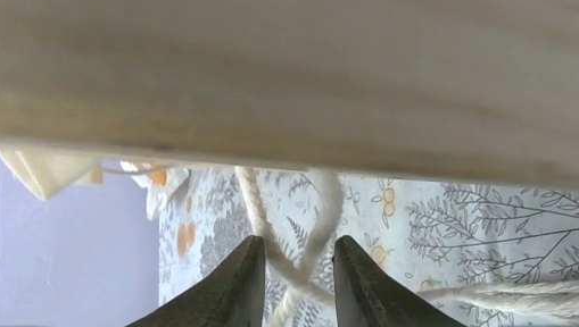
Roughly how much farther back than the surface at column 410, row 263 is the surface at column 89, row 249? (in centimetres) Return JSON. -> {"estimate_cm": 46.2}
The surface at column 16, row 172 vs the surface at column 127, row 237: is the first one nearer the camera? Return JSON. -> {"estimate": true}
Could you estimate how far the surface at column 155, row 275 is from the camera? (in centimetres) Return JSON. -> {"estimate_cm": 76.5}
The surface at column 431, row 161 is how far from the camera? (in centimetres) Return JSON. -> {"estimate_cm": 3.4}
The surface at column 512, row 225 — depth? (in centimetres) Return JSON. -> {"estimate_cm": 21.3}
